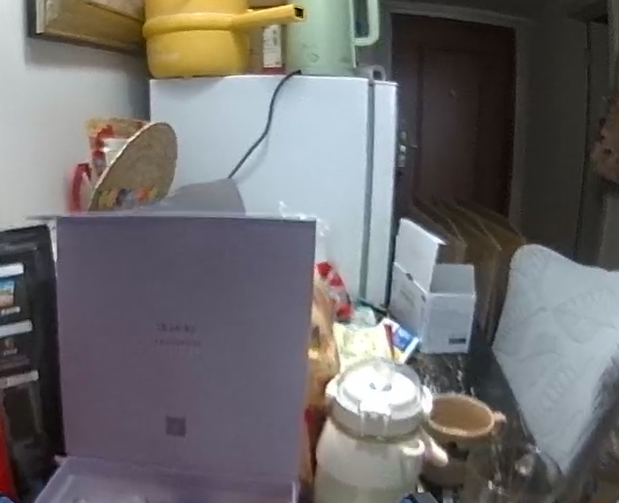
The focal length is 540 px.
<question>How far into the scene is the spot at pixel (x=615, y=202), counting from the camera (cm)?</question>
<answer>216.2</answer>
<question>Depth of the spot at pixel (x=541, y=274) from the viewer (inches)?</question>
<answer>34.2</answer>
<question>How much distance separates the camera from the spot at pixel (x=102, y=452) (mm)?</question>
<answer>448</answer>
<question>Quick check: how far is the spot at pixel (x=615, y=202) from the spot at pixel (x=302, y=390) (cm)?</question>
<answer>224.1</answer>
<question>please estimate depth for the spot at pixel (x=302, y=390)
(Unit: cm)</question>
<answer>44.1</answer>
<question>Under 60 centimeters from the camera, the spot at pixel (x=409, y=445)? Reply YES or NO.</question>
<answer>YES.</answer>
